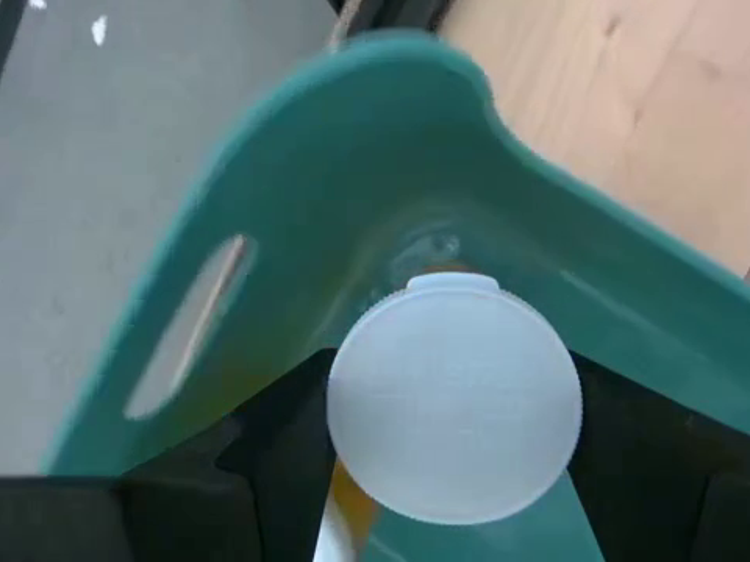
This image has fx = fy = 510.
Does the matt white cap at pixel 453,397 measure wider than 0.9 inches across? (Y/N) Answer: Y
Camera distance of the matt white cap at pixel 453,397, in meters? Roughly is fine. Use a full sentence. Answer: The range from the camera to the matt white cap at pixel 453,397 is 0.08 meters.
